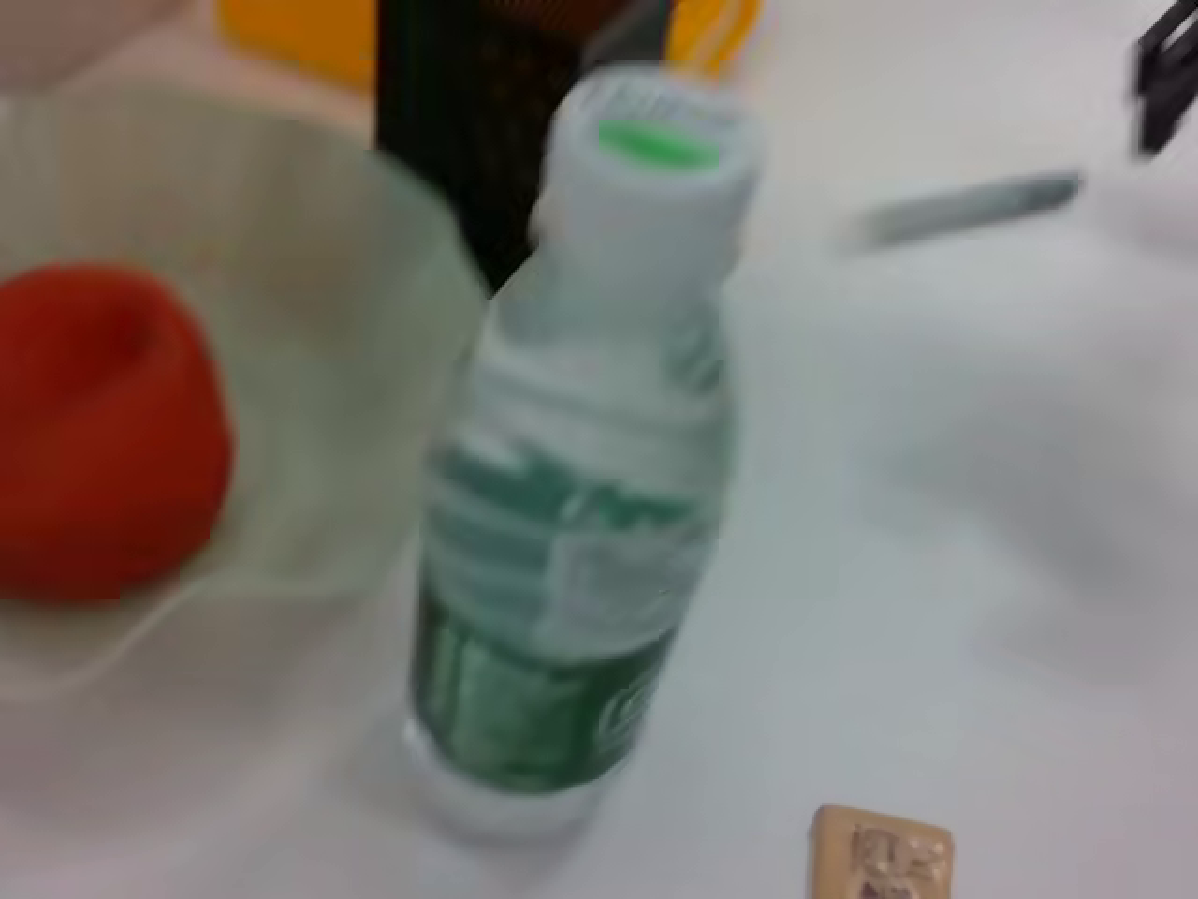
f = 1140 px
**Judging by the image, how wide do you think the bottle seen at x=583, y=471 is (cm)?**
I'd estimate 5.1cm.

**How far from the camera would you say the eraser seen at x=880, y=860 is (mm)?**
282mm.

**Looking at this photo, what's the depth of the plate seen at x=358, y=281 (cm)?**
It's 37.5cm away.

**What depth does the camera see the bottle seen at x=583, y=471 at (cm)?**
Its depth is about 19.3cm.

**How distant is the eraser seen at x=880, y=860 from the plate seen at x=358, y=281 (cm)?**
23.4cm or so.

